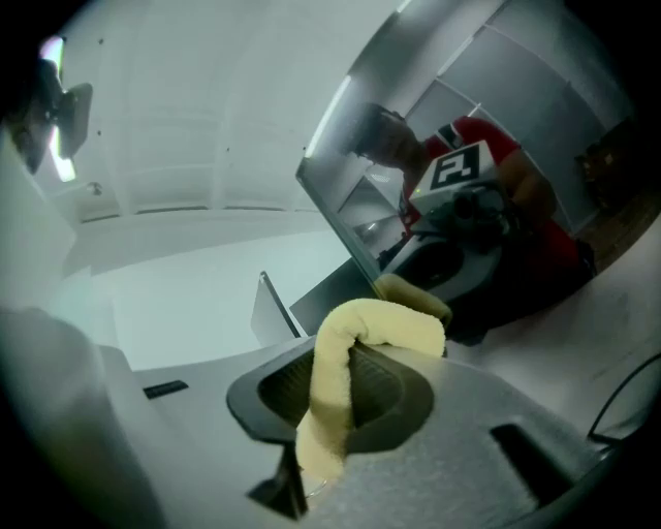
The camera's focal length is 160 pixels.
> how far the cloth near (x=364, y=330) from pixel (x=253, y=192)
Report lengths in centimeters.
326
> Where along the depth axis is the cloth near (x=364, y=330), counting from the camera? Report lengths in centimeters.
8
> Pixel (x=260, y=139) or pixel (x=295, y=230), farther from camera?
pixel (x=295, y=230)
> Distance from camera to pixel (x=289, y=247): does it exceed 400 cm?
no
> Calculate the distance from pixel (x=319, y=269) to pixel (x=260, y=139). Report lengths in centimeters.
233
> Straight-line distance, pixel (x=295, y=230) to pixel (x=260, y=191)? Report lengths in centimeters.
104
